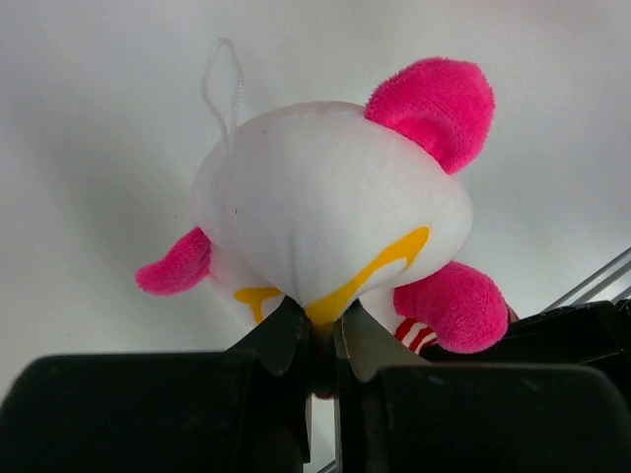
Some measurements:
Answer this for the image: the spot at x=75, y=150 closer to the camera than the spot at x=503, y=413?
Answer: no
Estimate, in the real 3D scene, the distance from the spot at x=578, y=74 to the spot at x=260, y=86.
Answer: approximately 0.337 metres
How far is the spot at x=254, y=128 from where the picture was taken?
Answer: approximately 0.111 metres
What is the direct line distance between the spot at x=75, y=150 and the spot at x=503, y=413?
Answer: approximately 0.363 metres
